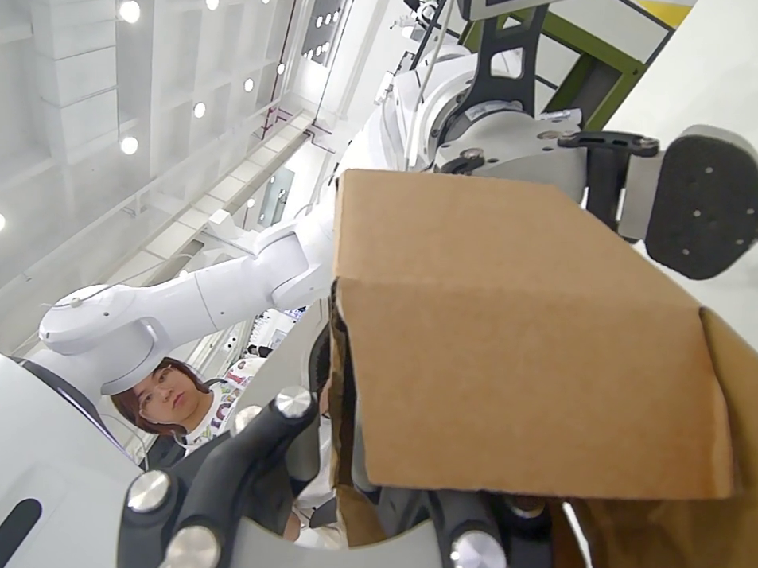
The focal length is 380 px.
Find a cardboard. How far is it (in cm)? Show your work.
Position in the image: (460, 280)
Opposite edges: (348, 328), (705, 345)
Span in pixels = √((705 - 348)² + (345 - 328)²) = 357 px
Actual span ≈ 6.8 cm
Depth = focal length × actual span / span in pixels = 380 × 6.8 / 357 = 7.2 cm
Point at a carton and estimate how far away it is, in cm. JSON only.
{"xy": [507, 347], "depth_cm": 7.0}
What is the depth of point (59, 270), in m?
4.04
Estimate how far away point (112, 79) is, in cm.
389.5
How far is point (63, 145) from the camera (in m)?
3.73
